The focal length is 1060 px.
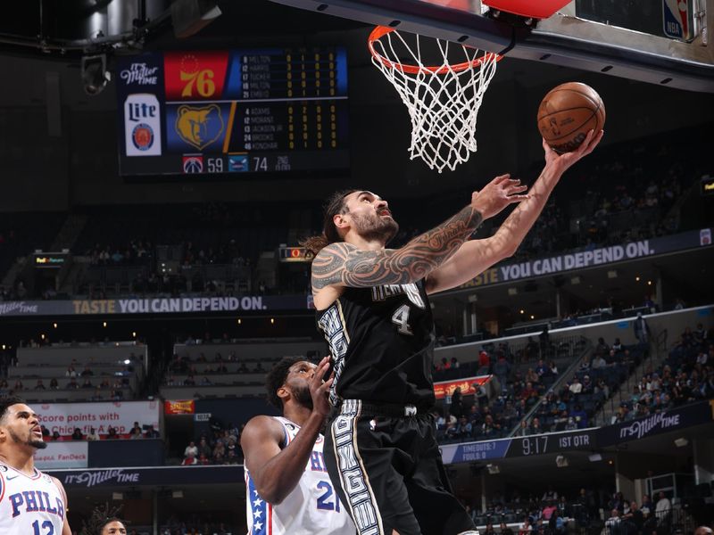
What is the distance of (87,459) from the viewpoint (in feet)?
92.3

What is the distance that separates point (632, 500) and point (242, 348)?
1332 centimetres

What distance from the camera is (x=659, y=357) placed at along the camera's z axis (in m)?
27.4

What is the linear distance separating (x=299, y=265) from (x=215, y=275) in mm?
2896

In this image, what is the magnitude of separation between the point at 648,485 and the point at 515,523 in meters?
4.49

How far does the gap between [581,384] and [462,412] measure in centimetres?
339

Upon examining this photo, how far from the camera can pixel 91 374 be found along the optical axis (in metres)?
32.3

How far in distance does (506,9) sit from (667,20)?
48.2 inches

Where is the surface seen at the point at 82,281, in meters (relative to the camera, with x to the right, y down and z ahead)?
(-9.39, 0.47, 36.31)

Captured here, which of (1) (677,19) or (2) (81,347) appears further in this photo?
(2) (81,347)

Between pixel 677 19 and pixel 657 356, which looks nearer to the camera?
pixel 677 19

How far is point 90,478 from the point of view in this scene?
2758cm

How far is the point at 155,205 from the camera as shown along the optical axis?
39.7 meters

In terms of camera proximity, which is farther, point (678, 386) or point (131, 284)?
point (131, 284)

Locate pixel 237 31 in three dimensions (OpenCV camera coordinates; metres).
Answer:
(-3.56, -7.05, 31.69)

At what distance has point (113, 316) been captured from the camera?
3541cm

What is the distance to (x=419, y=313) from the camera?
4363 millimetres

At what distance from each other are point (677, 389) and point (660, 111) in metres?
14.1

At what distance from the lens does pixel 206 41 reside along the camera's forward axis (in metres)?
34.0

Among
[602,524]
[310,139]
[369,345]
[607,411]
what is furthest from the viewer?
[310,139]

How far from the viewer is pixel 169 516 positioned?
32281 millimetres

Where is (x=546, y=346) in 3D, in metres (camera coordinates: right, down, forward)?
(5.28, 2.20, 29.52)

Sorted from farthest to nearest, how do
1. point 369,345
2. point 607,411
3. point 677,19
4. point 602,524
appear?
point 607,411, point 602,524, point 677,19, point 369,345
